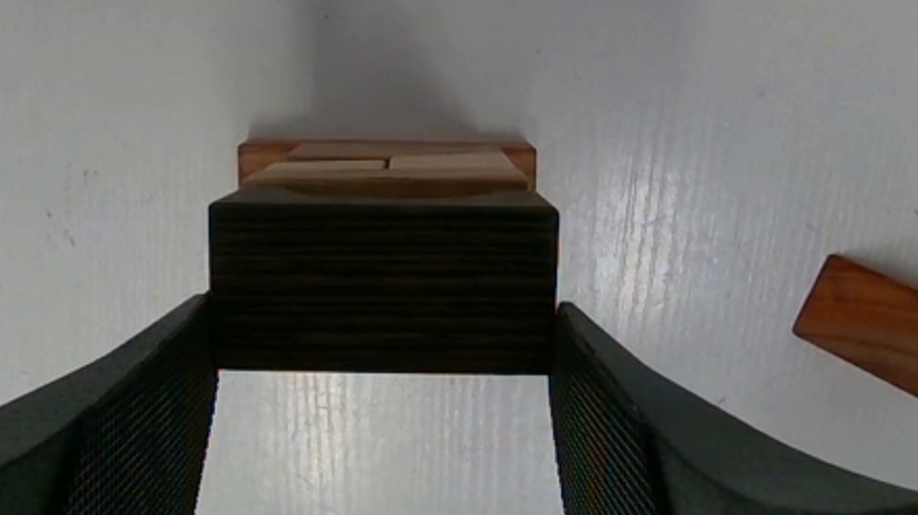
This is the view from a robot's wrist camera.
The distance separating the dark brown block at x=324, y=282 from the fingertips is 16 millimetres.
